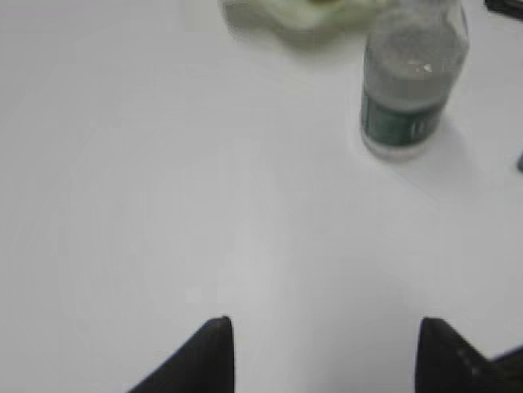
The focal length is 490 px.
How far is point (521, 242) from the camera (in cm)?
34.8
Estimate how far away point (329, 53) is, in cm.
40.7
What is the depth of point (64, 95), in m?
0.403
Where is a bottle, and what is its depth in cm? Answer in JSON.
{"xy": [417, 45], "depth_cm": 25.9}
